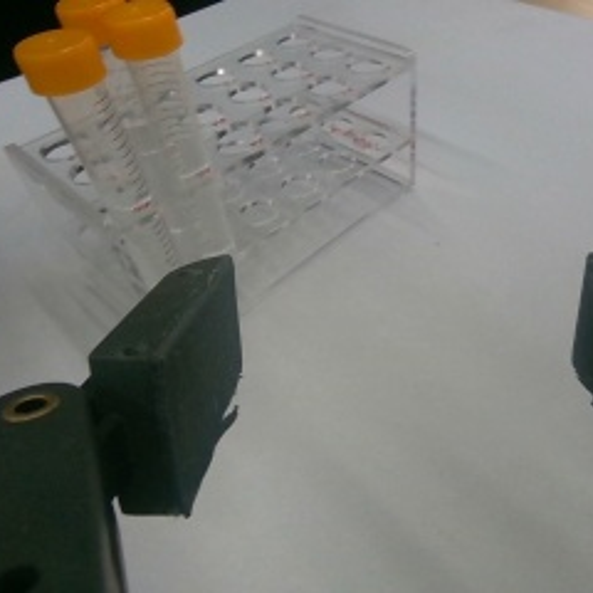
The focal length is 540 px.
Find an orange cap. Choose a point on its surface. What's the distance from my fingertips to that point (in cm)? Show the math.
Where the fingertips would meet: pixel (412, 327), depth ≈ 11.2 cm
Orange cap: pixel (55, 55), depth ≈ 14.0 cm
Forward = object depth − fingertip depth = 14.0 − 11.2 = 2.8 cm
Right of the fingertips ≈ -9.1 cm
Down from the fingertips ≈ -7.0 cm
Distance = √(forward² + right² + down²) = √(2.8² + (-9.1)² + (-7.0)²) = 11.8 cm
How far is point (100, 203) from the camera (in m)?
0.176
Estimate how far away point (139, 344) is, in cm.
7.3
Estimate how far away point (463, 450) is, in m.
0.186
